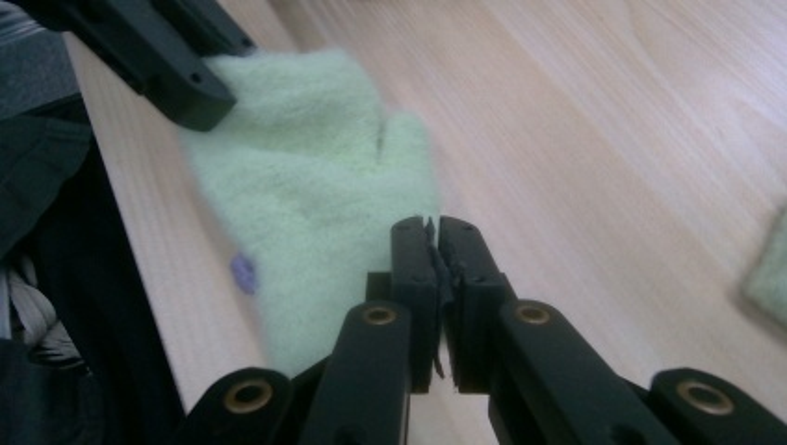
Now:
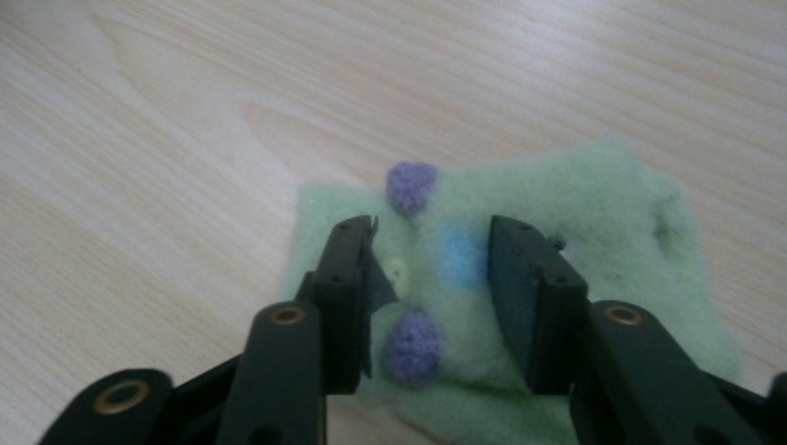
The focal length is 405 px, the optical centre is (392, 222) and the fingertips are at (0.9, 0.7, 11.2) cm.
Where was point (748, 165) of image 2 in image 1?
out of view
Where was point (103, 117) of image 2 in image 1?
[618, 61]
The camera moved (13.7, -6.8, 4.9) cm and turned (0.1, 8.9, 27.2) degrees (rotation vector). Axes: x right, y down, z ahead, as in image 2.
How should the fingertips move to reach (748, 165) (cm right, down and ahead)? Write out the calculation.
Match in image 1: out of view, so can't triangulate
Estimated depth ≈ 13.4 cm
Right of the camera = (x − centre x) × depth / focal length = (748 − 392) × 13.4 / 405 = 11.8 cm
Down from the camera = (y − centre y) × depth / focal length = (165 − 222) × 13.4 / 405 = -1.9 cm
Offset = (right, down, depth) − fingertips = (11.8, -1.9, 13.4) − (0.9, 0.7, 11.2) = (10.9, -2.6, 2.2) cm
Between the fingers? no
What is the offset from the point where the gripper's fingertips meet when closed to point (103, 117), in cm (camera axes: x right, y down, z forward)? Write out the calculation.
Match in image 1: (618, 61)
Lens distortion: small
Without the rotation = (618, 61) rotated by (-0.1, -8.9, -27.2) degrees = (453, 4)
Parallax in x = 453 − 103 = 350 px
Pixels from centre = 453 − 392 = 61 px
Depth = (focal length × move right − pixels from centre × move ahead) / parallax = (405 × 13.7 − 61 × 4.9) / 350 = (5548.5 − 298.9) / 350 = 5249.6 / 350 = 15.0 cm
Right of the camera ≈ -10.9 cm
Down from the camera ≈ -3.9 cm
Offset = (right, down, depth) − fingertips = (-10.9, -3.9, 15.0) − (0.9, 0.7, 11.2) = (-11.8, -4.6, 3.8) cm
Between the fingers? no
